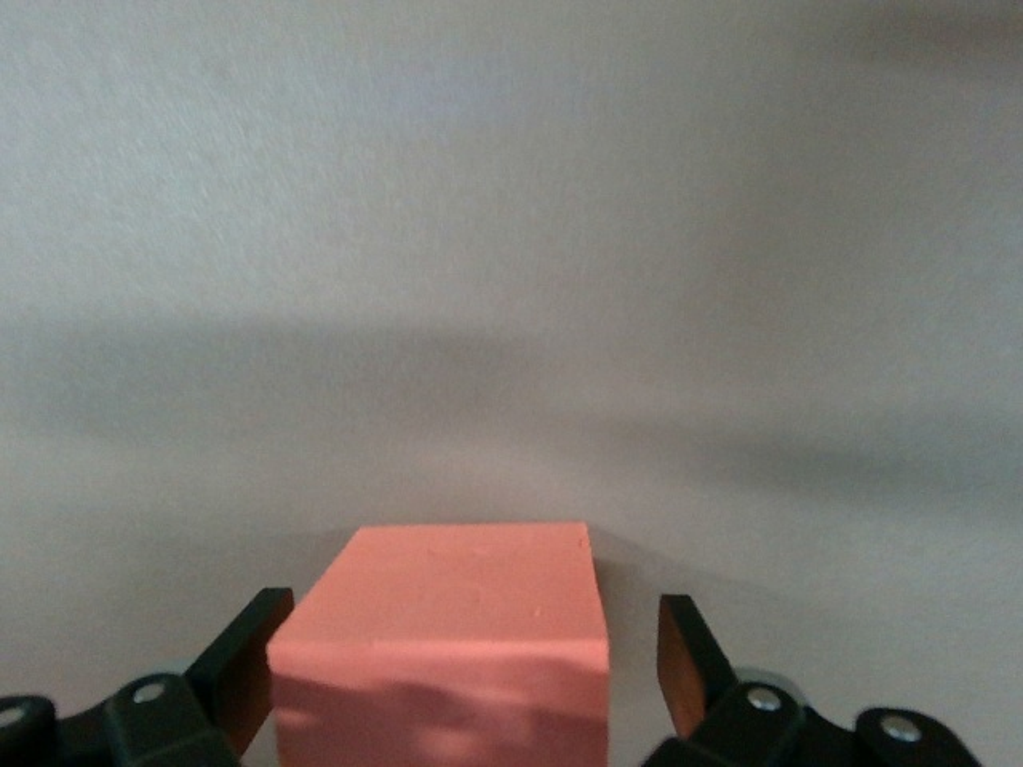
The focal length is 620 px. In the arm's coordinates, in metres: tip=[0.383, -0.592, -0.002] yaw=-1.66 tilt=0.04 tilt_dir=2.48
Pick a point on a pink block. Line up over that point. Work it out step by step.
Pink block: pixel (445, 646)
Spot straight below the gripper: (478, 619)
Gap right in the image ~ 0.000 m
Gap up in the image ~ 0.024 m (measured parallel to the ground, though from here the point appears below the landing spot)
Image right, in the arm's axes = (cos(yaw), sin(yaw)) = (cos(-1.66), sin(-1.66)) = (-0.089, -0.996)
Image up, in the arm's axes = (-sin(yaw), cos(yaw)) = (0.996, -0.089)
Move = gap right * image right + gap up * image up = 0.000 * (-0.089, -0.996) + 0.024 * (0.996, -0.089) = (0.024, -0.002) m
Goal = tip + move = (0.383, -0.592) + (0.024, -0.002) = (0.407, -0.594) m
Length of the move = sqrt(0.024**2 + (-0.002)**2) = 0.024 m
Lined up to begin with (within 0.02 m)? 0.024 >= 0.02, so no
